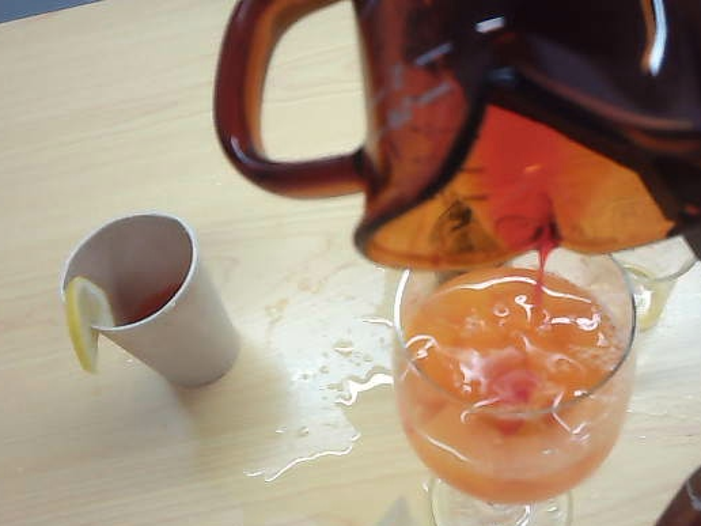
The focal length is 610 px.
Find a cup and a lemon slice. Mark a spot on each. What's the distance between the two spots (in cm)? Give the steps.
Cup: pixel (173, 325), depth ≈ 32.6 cm
Lemon slice: pixel (88, 309), depth ≈ 30.6 cm
Gap across the image ≈ 3.5 cm
Depth gap = 32.6 − 30.6 = 2.0 cm
Straight-line distance = √(gap across the image² + depth gap²) = √(3.5² + 2.0²) = 4.0 cm
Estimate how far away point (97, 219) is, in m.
0.481
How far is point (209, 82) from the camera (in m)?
0.552
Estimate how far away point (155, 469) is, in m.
0.370
